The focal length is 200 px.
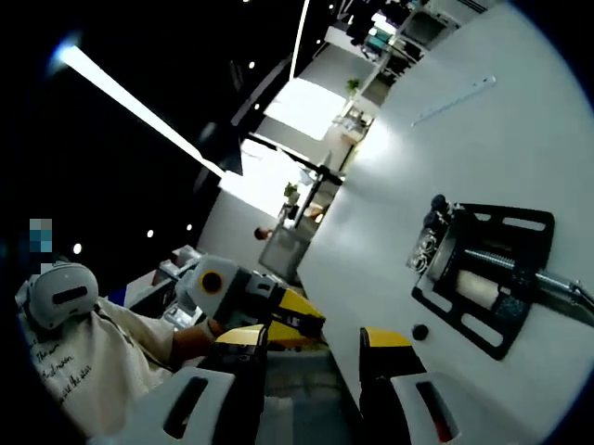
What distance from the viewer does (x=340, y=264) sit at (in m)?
0.503

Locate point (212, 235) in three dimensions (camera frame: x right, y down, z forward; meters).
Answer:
(-2.275, -0.006, 4.363)

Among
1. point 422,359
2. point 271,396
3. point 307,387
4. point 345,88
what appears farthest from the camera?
point 345,88

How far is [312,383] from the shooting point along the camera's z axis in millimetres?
275

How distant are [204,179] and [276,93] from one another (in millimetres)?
2721

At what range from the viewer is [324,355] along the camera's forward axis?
0.318 m

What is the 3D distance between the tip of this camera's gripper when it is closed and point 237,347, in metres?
0.060

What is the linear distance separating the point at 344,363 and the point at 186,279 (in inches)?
10.91

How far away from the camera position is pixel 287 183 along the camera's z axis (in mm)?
3937

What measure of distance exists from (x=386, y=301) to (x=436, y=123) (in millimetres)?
406

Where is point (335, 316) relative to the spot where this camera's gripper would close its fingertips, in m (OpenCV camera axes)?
(0.057, 0.110, 0.263)

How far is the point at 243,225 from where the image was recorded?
437.7 centimetres

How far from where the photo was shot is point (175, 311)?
6.461 ft

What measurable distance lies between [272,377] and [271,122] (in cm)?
487.7

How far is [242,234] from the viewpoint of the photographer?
4398mm

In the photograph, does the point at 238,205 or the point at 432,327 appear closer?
the point at 432,327

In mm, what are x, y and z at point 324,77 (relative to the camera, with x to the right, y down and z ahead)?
(455, -4080, 3869)

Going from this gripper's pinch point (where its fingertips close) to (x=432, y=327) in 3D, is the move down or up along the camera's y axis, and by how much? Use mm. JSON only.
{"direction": "down", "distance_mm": 44}

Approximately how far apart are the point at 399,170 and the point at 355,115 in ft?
14.194

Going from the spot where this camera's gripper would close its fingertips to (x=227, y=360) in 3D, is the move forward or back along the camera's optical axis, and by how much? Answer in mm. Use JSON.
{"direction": "back", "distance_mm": 58}

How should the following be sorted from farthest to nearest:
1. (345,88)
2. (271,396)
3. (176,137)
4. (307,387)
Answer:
(345,88)
(176,137)
(307,387)
(271,396)

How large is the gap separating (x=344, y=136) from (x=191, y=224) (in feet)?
13.823

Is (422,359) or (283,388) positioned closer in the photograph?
(422,359)

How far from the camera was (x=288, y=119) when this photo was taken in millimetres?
4111

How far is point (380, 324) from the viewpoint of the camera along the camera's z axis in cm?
25.7

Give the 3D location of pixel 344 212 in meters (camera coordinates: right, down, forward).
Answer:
(0.131, -0.078, 0.668)

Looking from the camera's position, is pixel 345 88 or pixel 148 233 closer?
pixel 148 233
